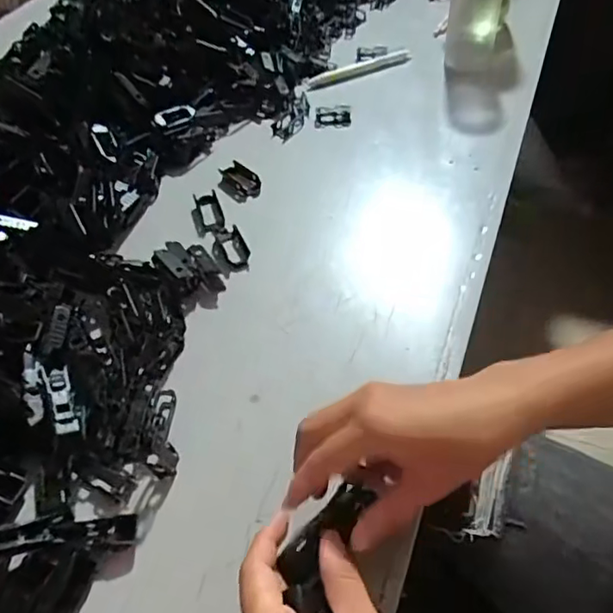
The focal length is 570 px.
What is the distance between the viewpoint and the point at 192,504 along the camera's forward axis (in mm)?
372

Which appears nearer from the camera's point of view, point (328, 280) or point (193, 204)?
point (328, 280)

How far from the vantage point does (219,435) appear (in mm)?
403

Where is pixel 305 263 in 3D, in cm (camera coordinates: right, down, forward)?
(-0.1, -3.9, 51.0)

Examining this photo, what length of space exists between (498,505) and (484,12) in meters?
0.625

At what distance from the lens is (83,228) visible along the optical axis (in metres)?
0.513

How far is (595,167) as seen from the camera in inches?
45.97

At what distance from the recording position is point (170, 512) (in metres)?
0.370

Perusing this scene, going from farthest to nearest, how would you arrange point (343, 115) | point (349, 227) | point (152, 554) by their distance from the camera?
1. point (343, 115)
2. point (349, 227)
3. point (152, 554)

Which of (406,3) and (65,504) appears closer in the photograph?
(65,504)

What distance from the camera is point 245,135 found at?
639 millimetres

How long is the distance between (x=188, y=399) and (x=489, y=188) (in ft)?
1.135

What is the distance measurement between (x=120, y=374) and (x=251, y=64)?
449 mm

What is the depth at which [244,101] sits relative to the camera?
2.170 ft

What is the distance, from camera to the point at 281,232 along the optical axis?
21.13 inches

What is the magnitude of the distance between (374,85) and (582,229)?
82.5 centimetres

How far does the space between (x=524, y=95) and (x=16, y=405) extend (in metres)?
0.612

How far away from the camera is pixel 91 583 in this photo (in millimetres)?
345

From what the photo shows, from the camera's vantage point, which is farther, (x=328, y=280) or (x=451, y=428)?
(x=328, y=280)

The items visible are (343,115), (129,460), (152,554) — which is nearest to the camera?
(152,554)

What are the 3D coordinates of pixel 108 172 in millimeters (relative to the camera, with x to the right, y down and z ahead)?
(-197, -133, 570)

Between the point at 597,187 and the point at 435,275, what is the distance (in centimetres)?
92.0

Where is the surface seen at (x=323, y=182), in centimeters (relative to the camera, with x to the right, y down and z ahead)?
(1.8, -12.8, 58.6)
